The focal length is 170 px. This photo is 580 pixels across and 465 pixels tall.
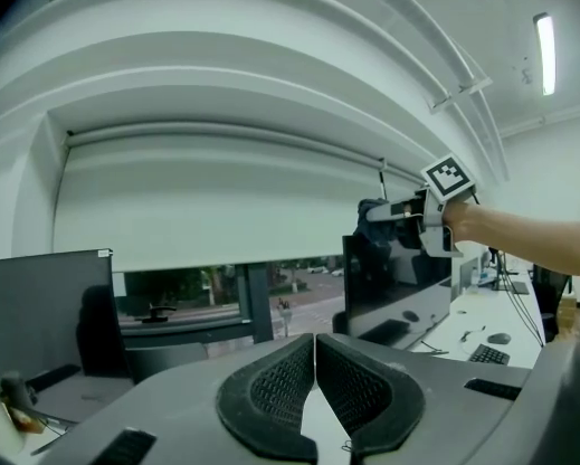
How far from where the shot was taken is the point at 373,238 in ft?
1.009

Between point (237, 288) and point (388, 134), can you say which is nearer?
point (237, 288)

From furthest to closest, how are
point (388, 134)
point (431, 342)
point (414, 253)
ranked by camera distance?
point (388, 134) → point (431, 342) → point (414, 253)

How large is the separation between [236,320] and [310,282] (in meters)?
0.407

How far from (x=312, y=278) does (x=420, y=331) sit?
0.560 metres

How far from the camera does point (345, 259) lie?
1.050 feet

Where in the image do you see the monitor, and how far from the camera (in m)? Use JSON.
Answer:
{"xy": [390, 286], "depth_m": 0.358}

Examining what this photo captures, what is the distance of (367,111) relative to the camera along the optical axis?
828 millimetres

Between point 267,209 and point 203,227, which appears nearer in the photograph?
point 203,227

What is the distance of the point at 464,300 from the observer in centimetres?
80.6

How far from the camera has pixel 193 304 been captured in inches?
26.23

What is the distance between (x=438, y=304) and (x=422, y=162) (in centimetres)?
109.2

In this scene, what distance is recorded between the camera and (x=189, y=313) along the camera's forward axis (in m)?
0.655

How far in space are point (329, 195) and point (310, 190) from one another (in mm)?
113

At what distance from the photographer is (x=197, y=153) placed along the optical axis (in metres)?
0.673

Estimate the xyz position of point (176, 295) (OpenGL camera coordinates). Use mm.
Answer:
(-505, -261, -647)

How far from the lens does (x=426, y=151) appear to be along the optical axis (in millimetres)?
1046

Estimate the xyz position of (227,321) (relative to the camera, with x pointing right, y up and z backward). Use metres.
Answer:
(-0.280, -0.377, -0.659)
